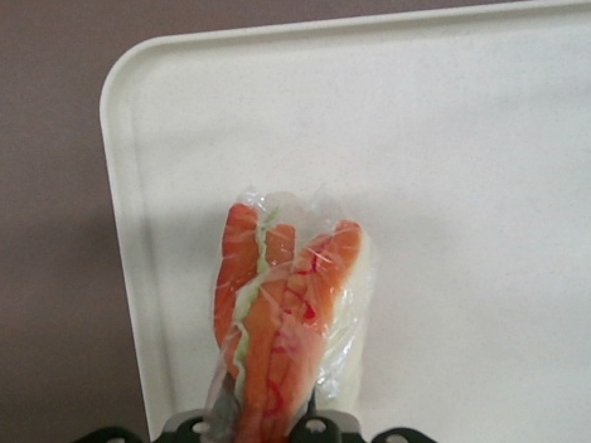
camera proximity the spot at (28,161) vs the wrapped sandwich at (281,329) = The wrapped sandwich at (281,329)
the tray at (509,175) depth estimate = 233 mm
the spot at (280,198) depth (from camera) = 232 mm
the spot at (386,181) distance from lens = 236 mm
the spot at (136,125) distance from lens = 238 mm
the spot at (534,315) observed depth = 241 mm
